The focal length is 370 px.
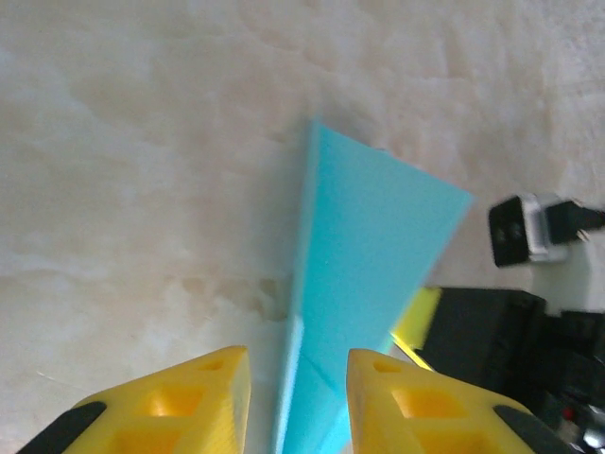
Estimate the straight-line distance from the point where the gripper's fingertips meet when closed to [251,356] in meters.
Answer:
0.087

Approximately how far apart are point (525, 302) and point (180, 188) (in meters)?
0.174

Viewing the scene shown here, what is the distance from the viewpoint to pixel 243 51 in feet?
0.522

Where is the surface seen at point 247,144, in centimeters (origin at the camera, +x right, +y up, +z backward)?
(-2.2, 3.8, -16.4)

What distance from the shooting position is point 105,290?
5.30 inches

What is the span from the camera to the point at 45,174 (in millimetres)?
121

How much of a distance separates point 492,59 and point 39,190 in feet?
1.015

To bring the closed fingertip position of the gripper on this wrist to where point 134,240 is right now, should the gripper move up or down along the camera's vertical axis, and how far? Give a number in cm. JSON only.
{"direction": "up", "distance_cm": 3.0}

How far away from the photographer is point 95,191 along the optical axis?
13.0cm

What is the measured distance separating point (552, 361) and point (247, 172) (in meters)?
0.163

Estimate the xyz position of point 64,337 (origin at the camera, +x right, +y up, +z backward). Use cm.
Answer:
(-8.0, -3.7, -12.8)

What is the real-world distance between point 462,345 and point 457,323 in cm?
1.0

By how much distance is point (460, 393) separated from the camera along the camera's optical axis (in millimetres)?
67

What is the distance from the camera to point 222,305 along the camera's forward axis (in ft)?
0.535

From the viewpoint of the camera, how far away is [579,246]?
7.73 inches

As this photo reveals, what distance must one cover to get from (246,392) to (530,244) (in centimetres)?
18.7

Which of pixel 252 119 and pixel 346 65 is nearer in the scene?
pixel 252 119

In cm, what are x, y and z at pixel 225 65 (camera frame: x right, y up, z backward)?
(-3.0, 6.9, -15.5)

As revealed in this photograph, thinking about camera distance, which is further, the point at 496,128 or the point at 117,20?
the point at 496,128

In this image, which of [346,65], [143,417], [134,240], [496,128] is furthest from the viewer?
[496,128]

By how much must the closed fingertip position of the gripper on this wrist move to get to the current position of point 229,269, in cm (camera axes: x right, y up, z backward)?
(-3.0, 1.7, -7.0)

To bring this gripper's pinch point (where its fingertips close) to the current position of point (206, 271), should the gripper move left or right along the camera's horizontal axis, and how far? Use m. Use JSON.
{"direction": "left", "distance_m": 0.039}

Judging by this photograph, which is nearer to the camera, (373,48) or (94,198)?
(94,198)

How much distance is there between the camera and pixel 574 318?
0.173 metres

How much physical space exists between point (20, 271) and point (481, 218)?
0.964 ft

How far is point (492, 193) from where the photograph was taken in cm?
29.9

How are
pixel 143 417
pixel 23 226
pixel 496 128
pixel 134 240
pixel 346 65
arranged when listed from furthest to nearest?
pixel 496 128
pixel 346 65
pixel 134 240
pixel 23 226
pixel 143 417
